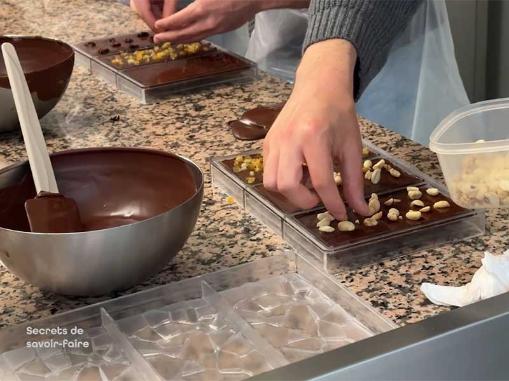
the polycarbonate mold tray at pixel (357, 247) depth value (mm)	1252
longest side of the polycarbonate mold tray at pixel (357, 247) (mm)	290
